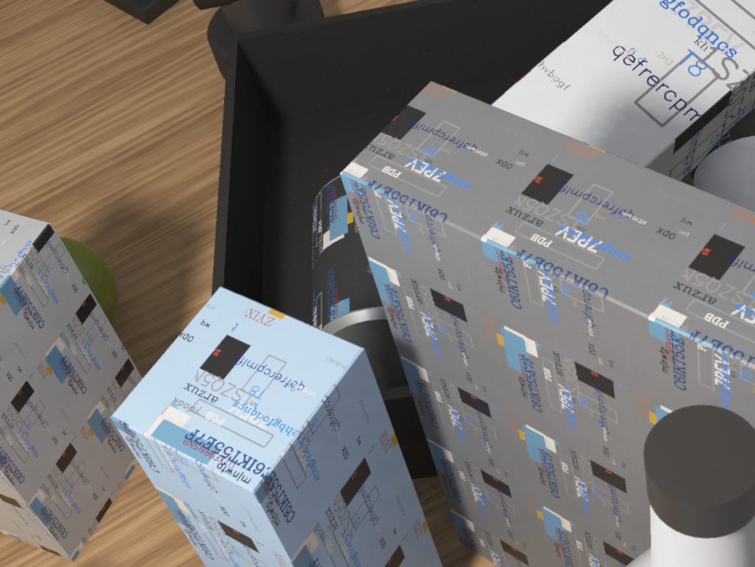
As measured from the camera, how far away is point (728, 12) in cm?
67.5

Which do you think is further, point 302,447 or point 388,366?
point 388,366

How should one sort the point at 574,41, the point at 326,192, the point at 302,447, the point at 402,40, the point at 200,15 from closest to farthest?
the point at 302,447
the point at 574,41
the point at 326,192
the point at 402,40
the point at 200,15

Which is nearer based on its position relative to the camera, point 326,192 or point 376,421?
point 376,421

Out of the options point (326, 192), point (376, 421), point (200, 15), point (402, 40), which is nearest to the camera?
point (376, 421)

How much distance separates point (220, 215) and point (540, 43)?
0.819 feet

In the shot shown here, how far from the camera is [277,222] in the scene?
0.845 meters

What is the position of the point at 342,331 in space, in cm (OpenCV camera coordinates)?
(-1.8, 2.5, 69.5)

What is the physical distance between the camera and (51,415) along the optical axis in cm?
67.3

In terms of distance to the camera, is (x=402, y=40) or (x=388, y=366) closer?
(x=388, y=366)

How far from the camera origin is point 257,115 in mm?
878

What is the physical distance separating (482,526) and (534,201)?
9.51 inches

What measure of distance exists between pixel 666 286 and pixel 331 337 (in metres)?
0.143

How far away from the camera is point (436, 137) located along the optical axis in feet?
1.554

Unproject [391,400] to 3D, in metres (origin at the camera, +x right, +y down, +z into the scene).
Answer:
(0.007, 0.057, 0.653)

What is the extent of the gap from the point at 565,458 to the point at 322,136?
41.6cm

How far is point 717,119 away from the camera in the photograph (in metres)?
0.680

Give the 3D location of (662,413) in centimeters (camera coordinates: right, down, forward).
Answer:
(9.4, 4.3, 44.3)

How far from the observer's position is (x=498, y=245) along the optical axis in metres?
0.437

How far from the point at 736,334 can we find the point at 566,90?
29.8 cm

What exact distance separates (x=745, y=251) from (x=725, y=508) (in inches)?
4.22

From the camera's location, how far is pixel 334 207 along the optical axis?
745 millimetres

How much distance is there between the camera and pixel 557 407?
492mm
